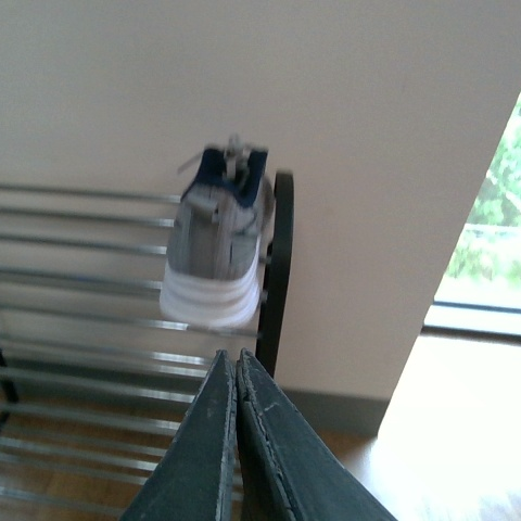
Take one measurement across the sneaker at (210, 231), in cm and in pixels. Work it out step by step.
Physical span ≈ 7.2 cm
Opposite edges: (173, 226), (261, 239)
Span in pixels = √((261 − 173)² + (239 − 226)²) = 89 px
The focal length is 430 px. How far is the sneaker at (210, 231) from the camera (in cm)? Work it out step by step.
Distance from the camera = focal length × physical span / span in pixels = 430 × 7.2 / 89 = 34.8 cm
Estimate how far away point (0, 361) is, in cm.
79.5
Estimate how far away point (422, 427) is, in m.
0.853
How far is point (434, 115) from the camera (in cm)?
46.7
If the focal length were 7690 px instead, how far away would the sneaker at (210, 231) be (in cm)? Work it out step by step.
Distance from the camera = focal length × physical span / span in pixels = 7690 × 7.2 / 89 = 622.1 cm
